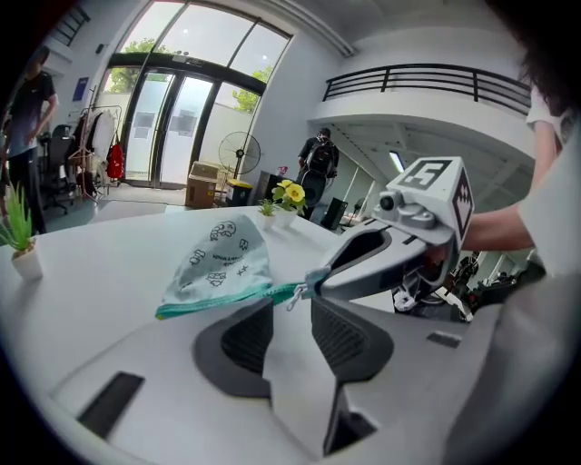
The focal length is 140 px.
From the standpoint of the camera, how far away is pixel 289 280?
252 millimetres

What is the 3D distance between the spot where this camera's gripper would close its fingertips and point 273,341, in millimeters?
91

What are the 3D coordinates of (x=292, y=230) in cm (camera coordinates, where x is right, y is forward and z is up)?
(0.7, 48.3, 0.3)

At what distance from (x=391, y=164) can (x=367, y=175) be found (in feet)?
4.135

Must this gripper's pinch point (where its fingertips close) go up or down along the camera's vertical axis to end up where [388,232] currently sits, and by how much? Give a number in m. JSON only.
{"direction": "up", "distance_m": 0.052}

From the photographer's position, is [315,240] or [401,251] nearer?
[401,251]

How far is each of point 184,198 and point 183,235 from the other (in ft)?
8.496

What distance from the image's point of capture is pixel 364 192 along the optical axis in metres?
5.260

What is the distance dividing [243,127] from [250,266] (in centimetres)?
332.9

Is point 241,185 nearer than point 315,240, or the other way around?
point 315,240

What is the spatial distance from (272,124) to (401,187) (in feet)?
10.392

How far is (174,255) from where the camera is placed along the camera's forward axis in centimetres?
19.6

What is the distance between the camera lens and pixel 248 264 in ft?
0.645

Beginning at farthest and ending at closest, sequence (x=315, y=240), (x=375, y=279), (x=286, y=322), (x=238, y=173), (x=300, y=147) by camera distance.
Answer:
(x=300, y=147)
(x=238, y=173)
(x=315, y=240)
(x=286, y=322)
(x=375, y=279)

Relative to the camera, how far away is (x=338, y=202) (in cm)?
425.9

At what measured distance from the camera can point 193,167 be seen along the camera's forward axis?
78.43 inches

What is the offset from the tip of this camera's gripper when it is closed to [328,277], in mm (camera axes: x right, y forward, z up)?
(26, 7, 12)

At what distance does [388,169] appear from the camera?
4.179 m

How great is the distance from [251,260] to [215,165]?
2925mm

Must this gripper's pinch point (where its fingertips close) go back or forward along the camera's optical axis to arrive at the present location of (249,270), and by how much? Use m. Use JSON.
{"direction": "forward", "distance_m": 0.079}

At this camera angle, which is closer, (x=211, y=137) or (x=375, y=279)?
(x=375, y=279)

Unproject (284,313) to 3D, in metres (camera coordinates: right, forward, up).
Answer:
(-0.009, 0.182, -0.121)

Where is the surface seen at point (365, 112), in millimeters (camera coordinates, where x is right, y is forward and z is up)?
(1213, 1637, 1934)

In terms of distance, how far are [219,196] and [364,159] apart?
4757 millimetres

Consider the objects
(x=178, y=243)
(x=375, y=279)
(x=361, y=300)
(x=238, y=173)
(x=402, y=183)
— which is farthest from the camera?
(x=238, y=173)

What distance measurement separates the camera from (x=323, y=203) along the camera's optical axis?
151.37 inches

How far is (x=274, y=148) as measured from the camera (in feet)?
8.712
